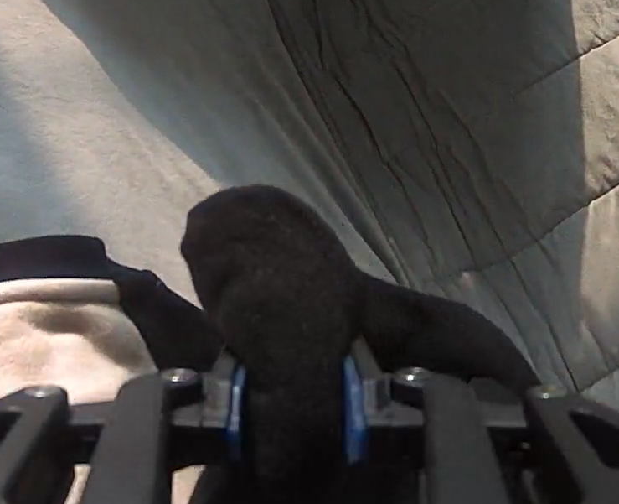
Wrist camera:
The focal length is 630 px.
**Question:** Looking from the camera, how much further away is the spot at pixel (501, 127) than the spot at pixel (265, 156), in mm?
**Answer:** 113 millimetres.

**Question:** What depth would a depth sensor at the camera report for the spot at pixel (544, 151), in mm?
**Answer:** 557 millimetres.

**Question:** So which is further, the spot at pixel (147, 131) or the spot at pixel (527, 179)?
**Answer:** The spot at pixel (527, 179).

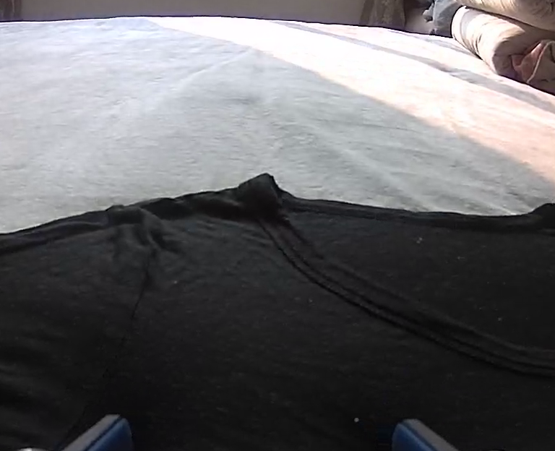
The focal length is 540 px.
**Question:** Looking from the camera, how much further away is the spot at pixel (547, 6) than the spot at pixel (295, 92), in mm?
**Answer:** 224 millimetres.

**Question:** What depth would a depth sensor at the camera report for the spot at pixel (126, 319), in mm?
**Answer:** 185 millimetres.

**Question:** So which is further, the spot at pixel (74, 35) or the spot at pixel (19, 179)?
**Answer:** The spot at pixel (74, 35).

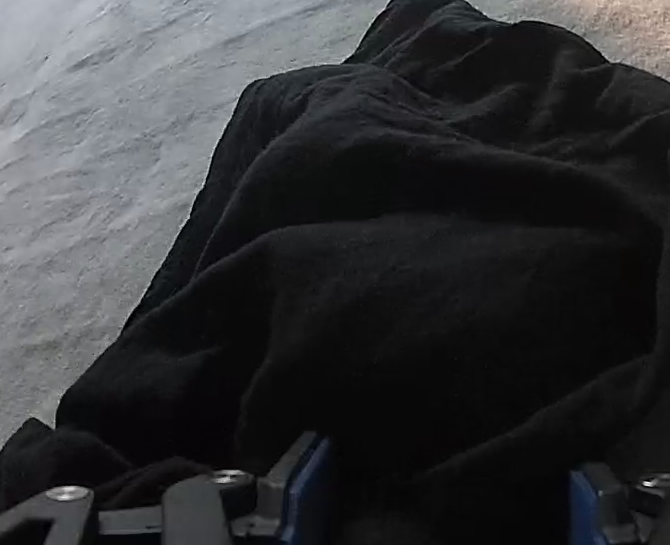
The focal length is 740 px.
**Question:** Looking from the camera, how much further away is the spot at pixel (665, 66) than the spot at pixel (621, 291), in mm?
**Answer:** 85 millimetres.

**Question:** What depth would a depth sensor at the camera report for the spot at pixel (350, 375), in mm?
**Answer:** 142 millimetres.

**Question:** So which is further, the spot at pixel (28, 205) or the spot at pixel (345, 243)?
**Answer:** The spot at pixel (28, 205).

